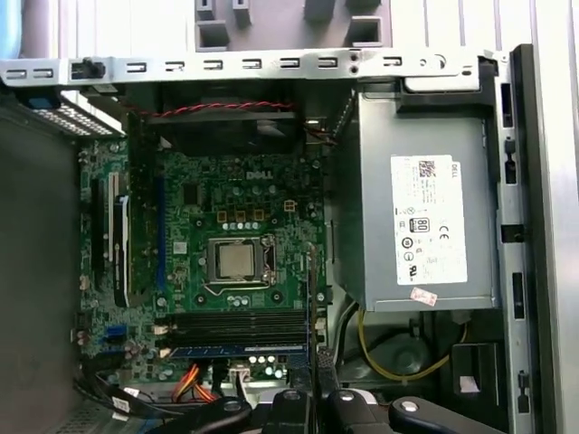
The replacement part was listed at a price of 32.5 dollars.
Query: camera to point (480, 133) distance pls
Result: 219mm
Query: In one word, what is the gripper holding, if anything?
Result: Nothing
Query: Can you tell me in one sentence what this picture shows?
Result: It shows a view from above into an open desktop computer case, with a green circuit board, a metal power supply and a dark gripper at the bottom edge.
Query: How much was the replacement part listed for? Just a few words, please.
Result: 32.5 dollars
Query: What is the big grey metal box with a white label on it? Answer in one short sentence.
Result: It is the computer's power supply.
